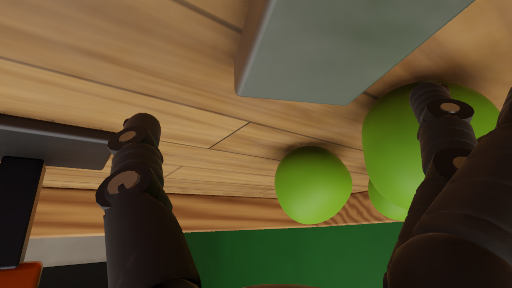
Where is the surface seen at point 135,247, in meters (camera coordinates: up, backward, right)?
(-0.029, -0.070, -0.034)

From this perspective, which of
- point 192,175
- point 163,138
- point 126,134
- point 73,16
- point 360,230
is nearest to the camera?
point 126,134

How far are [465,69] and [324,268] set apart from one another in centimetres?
144.1

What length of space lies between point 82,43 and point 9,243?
0.991 ft

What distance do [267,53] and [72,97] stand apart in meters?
0.210

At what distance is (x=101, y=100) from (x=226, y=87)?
0.420 ft

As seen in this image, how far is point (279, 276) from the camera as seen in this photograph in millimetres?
1701

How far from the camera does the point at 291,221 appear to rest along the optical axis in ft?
3.418

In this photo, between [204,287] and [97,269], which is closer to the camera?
[204,287]

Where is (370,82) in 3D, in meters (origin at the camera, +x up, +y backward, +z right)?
(0.044, -0.179, 0.082)

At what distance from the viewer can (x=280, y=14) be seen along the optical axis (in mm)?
119

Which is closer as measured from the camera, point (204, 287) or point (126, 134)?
point (126, 134)

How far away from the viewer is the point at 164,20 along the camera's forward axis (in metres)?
0.162

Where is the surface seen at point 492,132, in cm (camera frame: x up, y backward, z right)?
(0.3, -6.1, 5.8)

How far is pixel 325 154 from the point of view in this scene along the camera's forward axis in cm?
38.9

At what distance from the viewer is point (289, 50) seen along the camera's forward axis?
0.471 feet

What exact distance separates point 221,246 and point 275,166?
2.096 meters

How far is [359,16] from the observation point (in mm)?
123

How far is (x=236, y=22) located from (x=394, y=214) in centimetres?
50.5

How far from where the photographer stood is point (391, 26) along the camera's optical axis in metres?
0.130

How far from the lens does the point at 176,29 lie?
0.170 m

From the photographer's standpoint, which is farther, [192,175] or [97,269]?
[97,269]

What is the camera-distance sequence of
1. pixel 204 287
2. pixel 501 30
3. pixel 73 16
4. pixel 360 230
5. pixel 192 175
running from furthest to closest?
pixel 204 287 > pixel 360 230 > pixel 192 175 > pixel 501 30 > pixel 73 16
